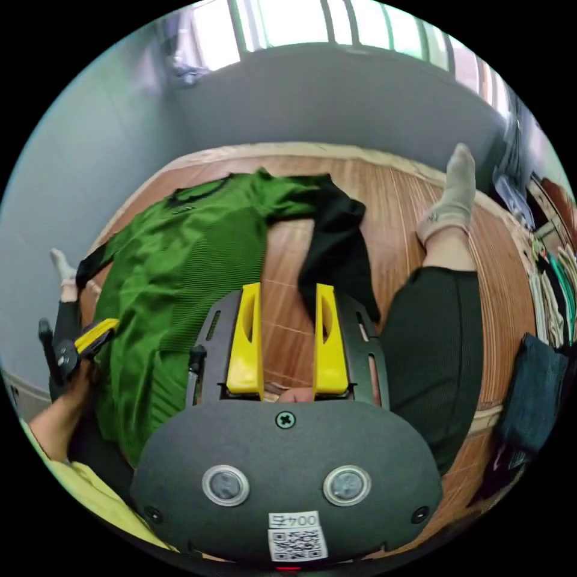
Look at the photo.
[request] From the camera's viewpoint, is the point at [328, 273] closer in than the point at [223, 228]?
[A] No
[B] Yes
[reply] [B] Yes
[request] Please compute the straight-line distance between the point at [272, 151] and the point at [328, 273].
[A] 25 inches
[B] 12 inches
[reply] [A] 25 inches
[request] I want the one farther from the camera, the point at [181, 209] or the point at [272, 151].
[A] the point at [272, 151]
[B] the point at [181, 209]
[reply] [A] the point at [272, 151]
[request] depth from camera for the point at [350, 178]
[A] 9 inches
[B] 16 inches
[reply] [B] 16 inches
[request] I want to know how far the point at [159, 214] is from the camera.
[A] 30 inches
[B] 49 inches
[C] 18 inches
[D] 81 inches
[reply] [C] 18 inches
